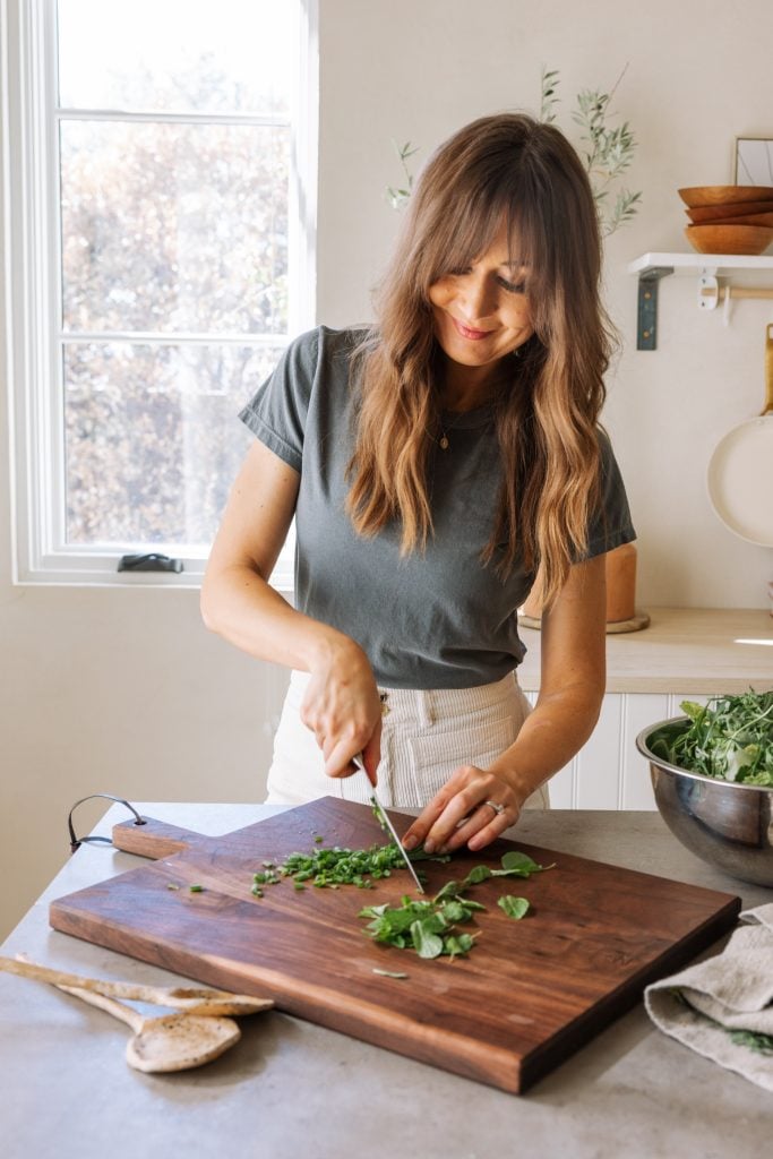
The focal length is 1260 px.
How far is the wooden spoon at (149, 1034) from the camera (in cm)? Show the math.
Opposite edges: (62, 991), (239, 1027)
Actual span parallel to the image plane ~ 13.5 cm
Apparent span = sqrt((239 - 62)**2 + (1027 - 991)**2) = 181 px
Depth = focal length * actual span / apparent span = 1260 * 13.5 / 181 = 94.0 cm
